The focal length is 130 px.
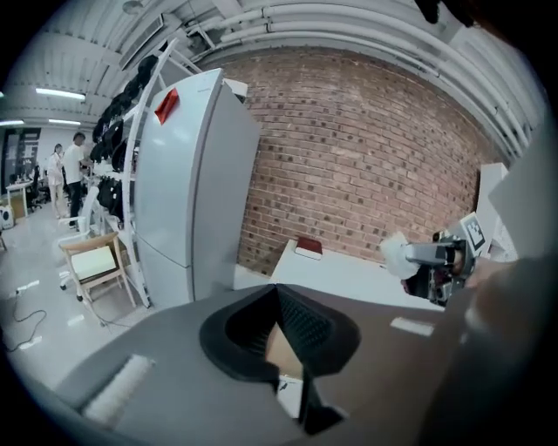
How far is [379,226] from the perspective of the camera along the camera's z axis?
811 millimetres

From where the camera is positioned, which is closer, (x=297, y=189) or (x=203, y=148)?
(x=203, y=148)

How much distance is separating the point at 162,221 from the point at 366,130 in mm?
1357

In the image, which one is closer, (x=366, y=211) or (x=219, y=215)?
(x=219, y=215)

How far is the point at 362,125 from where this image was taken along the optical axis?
717 millimetres

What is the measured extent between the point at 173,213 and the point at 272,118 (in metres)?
0.95

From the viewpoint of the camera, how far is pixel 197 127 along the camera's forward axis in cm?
37.1

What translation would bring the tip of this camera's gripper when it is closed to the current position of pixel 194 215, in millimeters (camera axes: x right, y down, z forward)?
(-344, -74, 392)

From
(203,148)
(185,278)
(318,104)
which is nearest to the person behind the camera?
(203,148)

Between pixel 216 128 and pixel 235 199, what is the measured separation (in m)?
0.43

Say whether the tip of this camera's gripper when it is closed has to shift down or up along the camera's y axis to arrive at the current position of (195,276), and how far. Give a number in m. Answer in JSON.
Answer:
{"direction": "down", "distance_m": 0.236}

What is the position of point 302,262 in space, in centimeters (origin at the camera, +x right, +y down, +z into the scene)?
(15.1, 22.8, 68.2)

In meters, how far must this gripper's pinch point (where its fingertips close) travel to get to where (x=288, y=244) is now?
0.78

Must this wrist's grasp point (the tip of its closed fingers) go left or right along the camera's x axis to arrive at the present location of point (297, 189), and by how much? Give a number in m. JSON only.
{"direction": "right", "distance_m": 0.154}

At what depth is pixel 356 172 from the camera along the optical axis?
0.80 metres

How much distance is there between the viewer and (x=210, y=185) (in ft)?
1.79

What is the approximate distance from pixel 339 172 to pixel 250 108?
2.911 ft

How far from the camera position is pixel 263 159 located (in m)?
0.94

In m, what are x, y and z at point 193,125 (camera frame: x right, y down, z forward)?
(-0.300, -0.352, 0.372)

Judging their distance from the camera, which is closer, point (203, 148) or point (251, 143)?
point (203, 148)

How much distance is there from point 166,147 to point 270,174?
68.1cm

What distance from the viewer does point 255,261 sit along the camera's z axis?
1.11 meters

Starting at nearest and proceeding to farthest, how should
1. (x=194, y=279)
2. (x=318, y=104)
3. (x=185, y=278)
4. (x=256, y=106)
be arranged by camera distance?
(x=185, y=278) → (x=194, y=279) → (x=318, y=104) → (x=256, y=106)

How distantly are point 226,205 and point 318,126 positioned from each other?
83.7 cm

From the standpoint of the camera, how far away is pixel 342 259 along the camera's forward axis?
2.697 feet

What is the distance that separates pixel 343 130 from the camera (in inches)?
30.01

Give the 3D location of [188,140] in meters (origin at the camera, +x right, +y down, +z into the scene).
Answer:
(-0.316, -0.294, 0.387)
